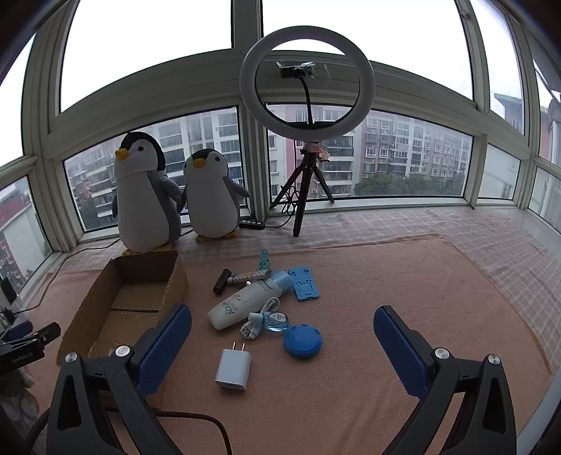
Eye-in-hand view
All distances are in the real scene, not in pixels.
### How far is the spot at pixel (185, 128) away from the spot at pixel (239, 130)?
14.8 cm.

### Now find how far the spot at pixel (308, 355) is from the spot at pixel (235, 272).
21.7 cm.

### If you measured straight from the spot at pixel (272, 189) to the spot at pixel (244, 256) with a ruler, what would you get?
24.0 cm.

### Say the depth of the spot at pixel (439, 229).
51.8 cm.

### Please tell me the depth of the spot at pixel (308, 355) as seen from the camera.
24.4 cm.

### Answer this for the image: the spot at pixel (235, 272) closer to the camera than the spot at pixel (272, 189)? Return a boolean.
True

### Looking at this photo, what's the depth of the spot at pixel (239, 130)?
49.0 cm.

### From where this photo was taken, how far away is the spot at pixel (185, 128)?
47.1 cm.

